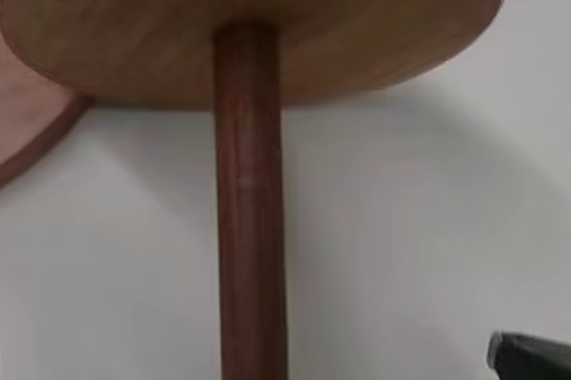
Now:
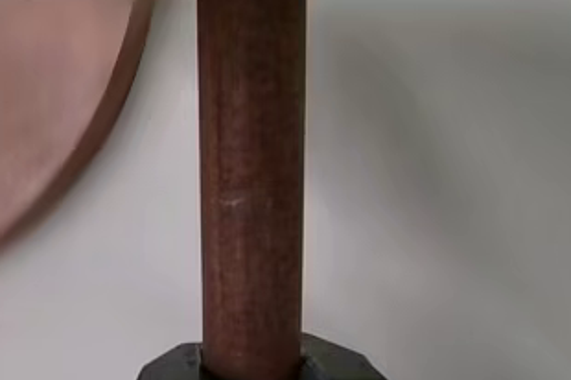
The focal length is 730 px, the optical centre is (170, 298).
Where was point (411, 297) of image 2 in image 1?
[352, 227]
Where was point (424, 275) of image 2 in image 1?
[363, 208]
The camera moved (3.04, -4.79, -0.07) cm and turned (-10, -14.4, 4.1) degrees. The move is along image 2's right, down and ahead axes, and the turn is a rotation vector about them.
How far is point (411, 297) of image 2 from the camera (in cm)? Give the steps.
In image 1: (352, 227)
Lens distortion: small
Corrected for the turn = (352, 227) rotated by (10, 14.4, -4.1) degrees = (565, 57)
Shift in y = 57 - 297 = -240 px
Pixels from centre = 57 - 298 = -241 px
Depth = (focal length · move down - pixels from centre · move ahead) / shift = (730 · (-4.79) - (-241) · (-0.07)) / (-240) = (-3496.7 - 16.87) / (-240) = -3513.57 / (-240) = 14.6 cm
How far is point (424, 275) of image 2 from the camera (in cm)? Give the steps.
In image 1: (363, 208)
Lens distortion: small
Corrected for the turn = (363, 208) rotated by (10, 14.4, -4.1) degrees = (579, 33)
Shift in y = 33 - 275 = -242 px
Pixels from centre = 33 - 298 = -265 px
Depth = (focal length · move down - pixels from centre · move ahead) / shift = (730 · (-4.79) - (-265) · (-0.07)) / (-242) = (-3496.7 - 18.55) / (-242) = -3515.25 / (-242) = 14.5 cm
